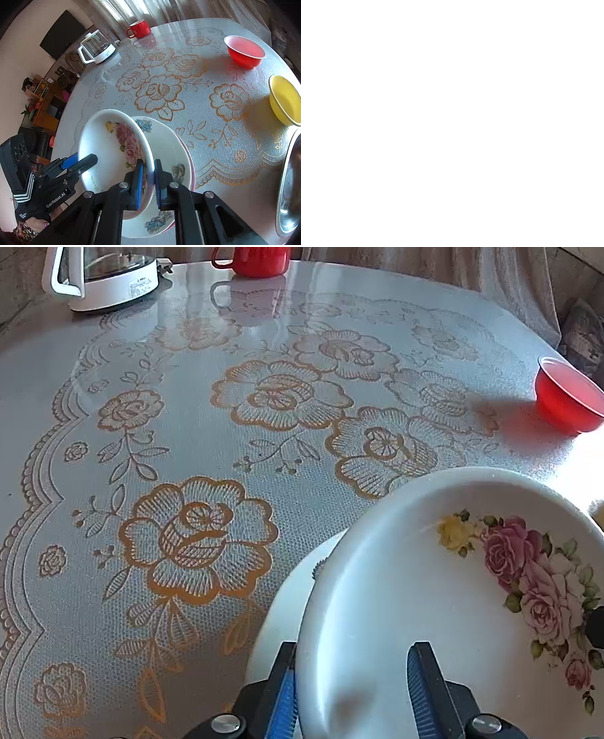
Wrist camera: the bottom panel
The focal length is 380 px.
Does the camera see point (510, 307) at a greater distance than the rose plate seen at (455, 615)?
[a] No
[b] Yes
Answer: b
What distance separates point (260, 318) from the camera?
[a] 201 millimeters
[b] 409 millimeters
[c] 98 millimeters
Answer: b
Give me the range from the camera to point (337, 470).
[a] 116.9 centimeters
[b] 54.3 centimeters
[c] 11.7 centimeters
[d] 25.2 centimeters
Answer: d
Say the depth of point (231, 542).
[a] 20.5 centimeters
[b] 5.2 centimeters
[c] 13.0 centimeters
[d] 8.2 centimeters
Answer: a
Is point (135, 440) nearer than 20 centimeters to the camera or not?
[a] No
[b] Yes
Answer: a
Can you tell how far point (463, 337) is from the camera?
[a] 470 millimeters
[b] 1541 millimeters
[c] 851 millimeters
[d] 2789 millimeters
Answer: a
